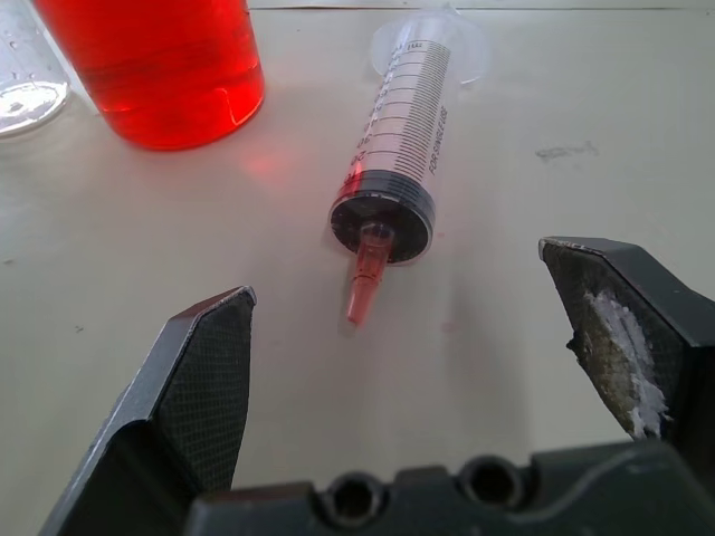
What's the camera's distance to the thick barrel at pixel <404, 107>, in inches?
about 6.4 inches
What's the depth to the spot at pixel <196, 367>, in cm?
about 7.1 centimetres
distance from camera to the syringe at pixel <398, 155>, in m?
about 0.144 metres
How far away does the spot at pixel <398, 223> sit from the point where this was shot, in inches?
about 5.3 inches
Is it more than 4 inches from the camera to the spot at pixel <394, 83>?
yes
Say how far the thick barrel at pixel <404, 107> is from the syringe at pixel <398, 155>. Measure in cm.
about 3.0 centimetres
